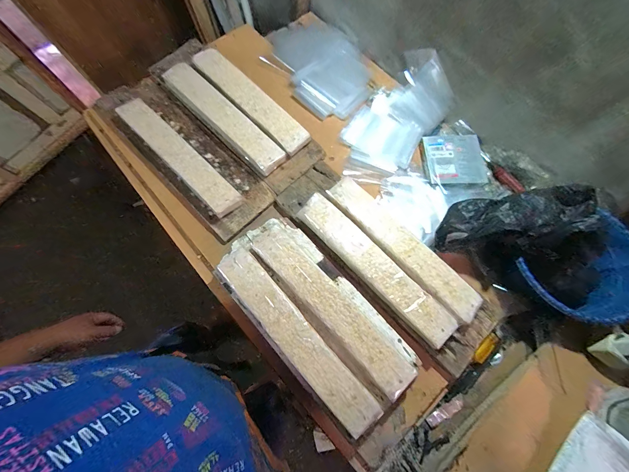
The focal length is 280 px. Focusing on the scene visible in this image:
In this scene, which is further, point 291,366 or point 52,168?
point 52,168

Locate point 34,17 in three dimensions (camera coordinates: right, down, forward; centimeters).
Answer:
(-98.9, -77.1, 99.1)

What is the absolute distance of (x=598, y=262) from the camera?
561 millimetres

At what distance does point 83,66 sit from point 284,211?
1.341 metres

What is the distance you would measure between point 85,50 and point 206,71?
34.71 inches

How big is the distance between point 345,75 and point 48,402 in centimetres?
84.2

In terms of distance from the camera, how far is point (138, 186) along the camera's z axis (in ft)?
2.160

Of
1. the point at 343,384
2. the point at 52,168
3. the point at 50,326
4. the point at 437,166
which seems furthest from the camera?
the point at 52,168

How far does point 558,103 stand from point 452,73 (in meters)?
0.226

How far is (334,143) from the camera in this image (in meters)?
0.711

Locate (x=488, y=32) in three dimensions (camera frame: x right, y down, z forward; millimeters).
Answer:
(346, -406, 560)

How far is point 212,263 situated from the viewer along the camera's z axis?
604mm

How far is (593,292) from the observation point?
551mm

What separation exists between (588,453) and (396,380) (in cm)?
32.1

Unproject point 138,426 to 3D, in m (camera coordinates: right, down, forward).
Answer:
(-0.160, 0.173, 0.256)

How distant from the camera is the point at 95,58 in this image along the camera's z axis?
1.210 metres

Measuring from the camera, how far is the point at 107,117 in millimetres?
673

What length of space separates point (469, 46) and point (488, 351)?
25.07 inches

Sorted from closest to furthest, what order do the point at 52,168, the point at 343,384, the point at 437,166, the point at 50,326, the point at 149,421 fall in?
1. the point at 149,421
2. the point at 343,384
3. the point at 50,326
4. the point at 437,166
5. the point at 52,168

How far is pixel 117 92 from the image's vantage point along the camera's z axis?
0.704 meters

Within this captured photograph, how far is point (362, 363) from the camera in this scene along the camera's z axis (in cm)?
48.0

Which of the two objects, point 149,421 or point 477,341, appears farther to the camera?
point 477,341

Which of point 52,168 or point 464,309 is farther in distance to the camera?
point 52,168
